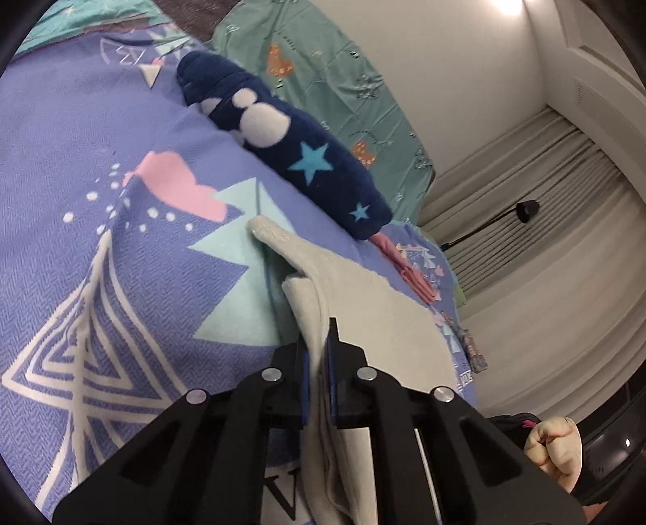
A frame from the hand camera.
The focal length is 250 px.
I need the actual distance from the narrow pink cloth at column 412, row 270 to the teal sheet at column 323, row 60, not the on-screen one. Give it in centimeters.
87.4
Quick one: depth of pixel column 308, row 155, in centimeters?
29.9
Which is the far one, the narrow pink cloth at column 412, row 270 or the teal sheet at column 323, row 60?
teal sheet
